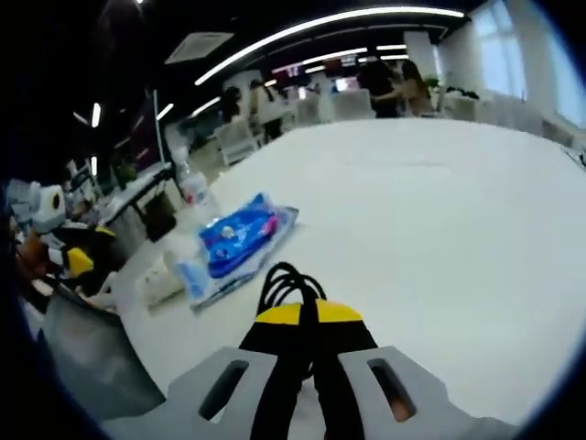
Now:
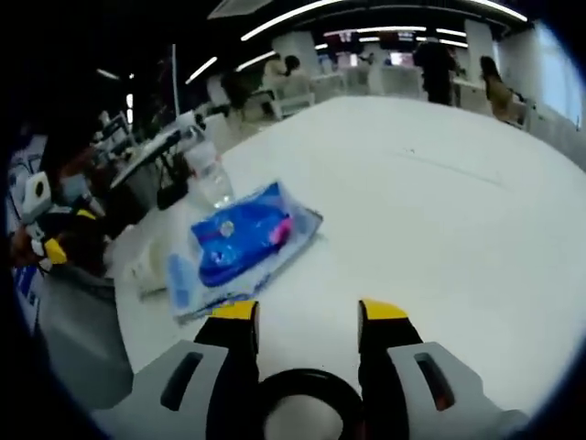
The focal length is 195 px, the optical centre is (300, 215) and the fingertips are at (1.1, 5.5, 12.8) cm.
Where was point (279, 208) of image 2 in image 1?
[265, 209]
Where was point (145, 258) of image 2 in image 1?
[159, 264]
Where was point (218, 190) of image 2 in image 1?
[208, 213]
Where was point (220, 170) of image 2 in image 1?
[210, 195]
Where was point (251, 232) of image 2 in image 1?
[246, 231]
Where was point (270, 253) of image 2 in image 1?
[264, 241]
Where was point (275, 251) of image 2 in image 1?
[267, 239]
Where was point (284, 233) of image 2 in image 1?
[272, 225]
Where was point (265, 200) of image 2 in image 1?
[254, 206]
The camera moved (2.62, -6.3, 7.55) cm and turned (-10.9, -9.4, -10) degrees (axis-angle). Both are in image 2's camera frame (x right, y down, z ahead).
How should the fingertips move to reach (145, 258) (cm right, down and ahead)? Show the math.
In image 1: (159, 264)
Lens distortion: too large to triangulate
Depth ≈ 18.4 cm
Right of the camera ≈ -19.7 cm
Down from the camera ≈ 5.3 cm
Offset = (right, down, depth) − fingertips = (-19.7, 5.3, 18.4) − (1.1, 5.5, 12.8) = (-20.8, -0.2, 5.6) cm
Would the fingertips close on that exact spot? no
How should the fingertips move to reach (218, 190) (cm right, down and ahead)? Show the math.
In image 1: (208, 213)
Lens distortion: small
Without the rotation = (208, 213) rotated by (10.9, 9.4, 10) degrees = (247, 164)
Disparity in x = 247 − 218 = 29 px
Pixels from centre = 247 − 300 = -53 px
Depth = (focal length × move right − pixels from centre × move ahead) ÷ disparity = (195 × 2.62 − (-53) × 7.55) ÷ 29 = (510.9 − (-400.15)) ÷ 29 = 911.05 ÷ 29 = 31.4 cm
Right of the camera ≈ -14.2 cm
Down from the camera ≈ -4.4 cm
Offset = (right, down, depth) − fingertips = (-14.2, -4.4, 31.4) − (1.1, 5.5, 12.8) = (-15.3, -9.9, 18.6) cm
Would the fingertips close on that exact spot? no
